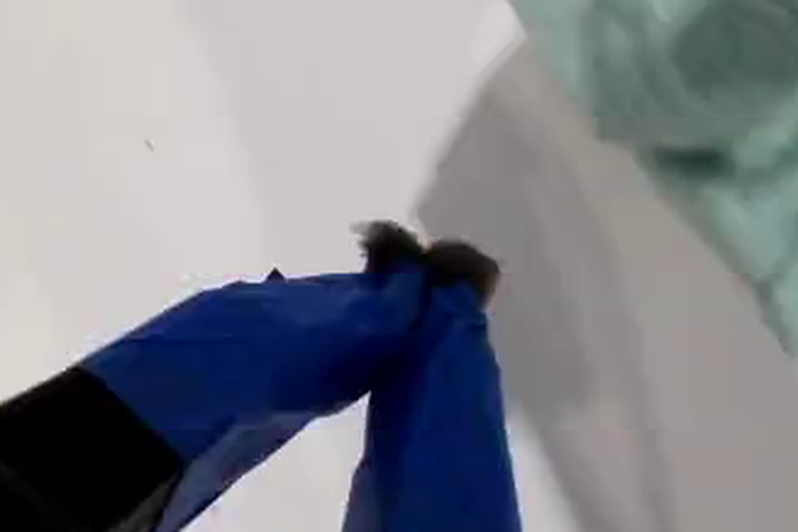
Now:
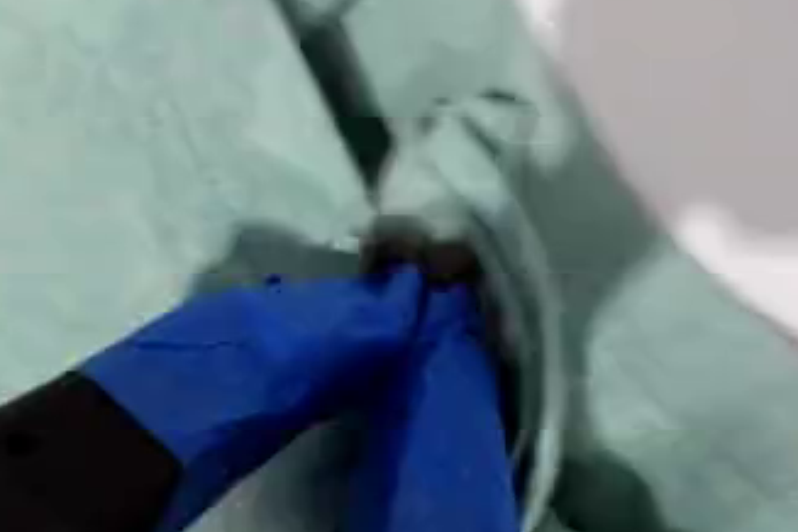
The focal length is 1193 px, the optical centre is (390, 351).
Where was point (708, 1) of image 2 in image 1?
out of view
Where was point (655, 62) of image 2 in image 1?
out of view
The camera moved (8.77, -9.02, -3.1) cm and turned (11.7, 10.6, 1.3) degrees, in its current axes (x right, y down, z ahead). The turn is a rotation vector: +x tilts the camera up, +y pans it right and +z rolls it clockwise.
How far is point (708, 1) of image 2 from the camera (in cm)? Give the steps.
Same point in image 1: out of view, so can't triangulate
Depth ≈ 18.7 cm
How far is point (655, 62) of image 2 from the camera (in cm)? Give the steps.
Same point in image 1: out of view, so can't triangulate
Depth ≈ 19.0 cm
